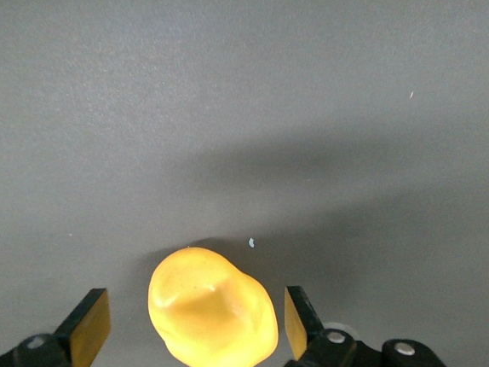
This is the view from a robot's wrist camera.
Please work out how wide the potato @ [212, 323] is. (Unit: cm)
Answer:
Roughly 9cm.
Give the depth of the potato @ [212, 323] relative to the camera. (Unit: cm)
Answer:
19cm.
